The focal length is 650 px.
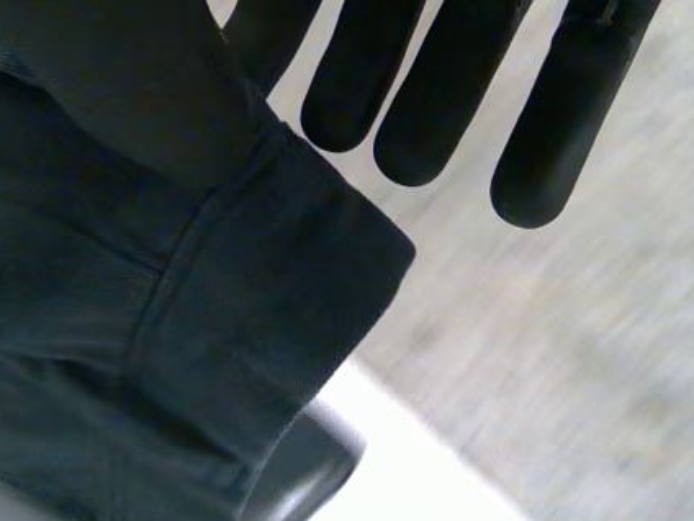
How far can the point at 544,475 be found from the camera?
0.607m

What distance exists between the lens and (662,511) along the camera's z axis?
58.4 centimetres

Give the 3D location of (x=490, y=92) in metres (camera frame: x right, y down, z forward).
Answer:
(0.133, -0.156, 0.594)

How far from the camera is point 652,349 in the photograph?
1.886 feet

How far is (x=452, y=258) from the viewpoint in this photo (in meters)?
0.613

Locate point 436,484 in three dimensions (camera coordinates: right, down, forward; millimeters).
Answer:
(74, 186, 559)

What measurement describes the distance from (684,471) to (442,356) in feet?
0.737

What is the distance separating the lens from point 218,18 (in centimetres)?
66.7

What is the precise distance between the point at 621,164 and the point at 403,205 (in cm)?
19.7

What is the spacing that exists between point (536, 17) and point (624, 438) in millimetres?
385

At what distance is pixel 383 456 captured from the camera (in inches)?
21.19

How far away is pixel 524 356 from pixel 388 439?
0.147 meters

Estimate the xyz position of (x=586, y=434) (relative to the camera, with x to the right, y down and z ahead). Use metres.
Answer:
(0.213, 0.154, 0.594)

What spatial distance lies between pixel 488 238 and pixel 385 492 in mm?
243

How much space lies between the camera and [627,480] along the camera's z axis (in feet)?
1.932

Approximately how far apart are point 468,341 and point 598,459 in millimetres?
150

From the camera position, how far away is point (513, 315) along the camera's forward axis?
23.72 inches

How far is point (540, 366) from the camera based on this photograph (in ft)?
1.969
